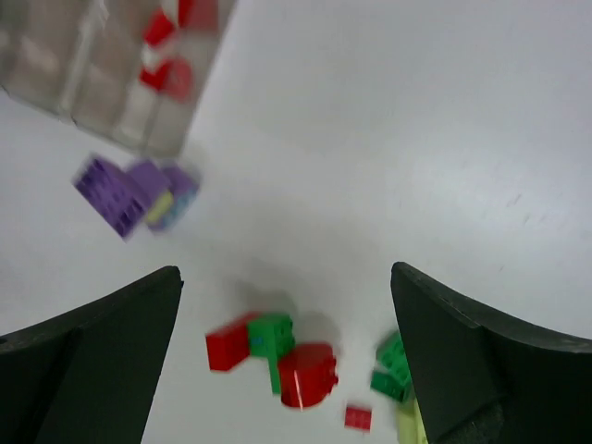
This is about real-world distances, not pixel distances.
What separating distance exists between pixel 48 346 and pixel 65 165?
0.396 m

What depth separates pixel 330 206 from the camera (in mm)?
336

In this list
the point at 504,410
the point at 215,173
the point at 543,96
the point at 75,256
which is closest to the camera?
the point at 504,410

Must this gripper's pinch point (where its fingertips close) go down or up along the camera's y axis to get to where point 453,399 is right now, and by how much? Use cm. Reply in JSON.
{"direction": "down", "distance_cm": 2.4}

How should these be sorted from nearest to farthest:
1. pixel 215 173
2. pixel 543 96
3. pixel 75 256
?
1. pixel 543 96
2. pixel 215 173
3. pixel 75 256

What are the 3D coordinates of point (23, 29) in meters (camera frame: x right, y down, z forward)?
(-0.251, -0.179, 0.332)

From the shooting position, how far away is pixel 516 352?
0.208 feet

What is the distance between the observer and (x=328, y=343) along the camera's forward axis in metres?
0.344

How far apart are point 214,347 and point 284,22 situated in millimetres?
296

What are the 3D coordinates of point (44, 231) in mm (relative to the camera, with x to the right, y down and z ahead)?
(-286, 8, 409)

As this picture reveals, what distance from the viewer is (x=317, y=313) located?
0.345 metres

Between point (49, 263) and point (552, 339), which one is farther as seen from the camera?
point (49, 263)

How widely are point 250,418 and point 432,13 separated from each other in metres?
0.413

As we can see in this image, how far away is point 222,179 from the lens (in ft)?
1.175

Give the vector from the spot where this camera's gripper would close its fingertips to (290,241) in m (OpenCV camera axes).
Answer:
(-0.001, -0.003, 0.197)

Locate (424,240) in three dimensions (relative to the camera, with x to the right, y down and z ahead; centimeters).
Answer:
(11.1, 1.4, 32.0)

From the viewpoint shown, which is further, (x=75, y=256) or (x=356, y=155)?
(x=75, y=256)

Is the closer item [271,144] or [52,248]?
[271,144]

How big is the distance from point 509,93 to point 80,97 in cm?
36.7

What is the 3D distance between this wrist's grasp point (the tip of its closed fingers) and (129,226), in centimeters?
17.6

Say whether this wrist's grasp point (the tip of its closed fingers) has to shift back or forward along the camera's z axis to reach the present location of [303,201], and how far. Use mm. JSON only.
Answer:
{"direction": "forward", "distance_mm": 192}

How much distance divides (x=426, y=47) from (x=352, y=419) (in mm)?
338

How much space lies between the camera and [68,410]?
0.077 m

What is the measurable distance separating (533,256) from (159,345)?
11.82 inches

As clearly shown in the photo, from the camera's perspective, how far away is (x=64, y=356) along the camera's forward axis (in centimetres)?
7.6

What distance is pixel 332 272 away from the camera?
0.339m

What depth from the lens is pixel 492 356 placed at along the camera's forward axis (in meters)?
0.071
